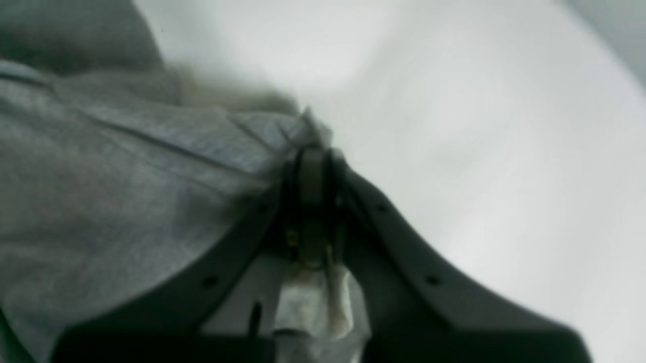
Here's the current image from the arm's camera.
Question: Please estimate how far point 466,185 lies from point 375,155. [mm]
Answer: 92mm.

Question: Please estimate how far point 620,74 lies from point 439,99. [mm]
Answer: 226mm.

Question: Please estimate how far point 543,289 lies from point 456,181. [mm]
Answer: 129mm.

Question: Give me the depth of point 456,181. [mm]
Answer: 259mm.

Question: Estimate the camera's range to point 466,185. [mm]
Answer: 260mm.

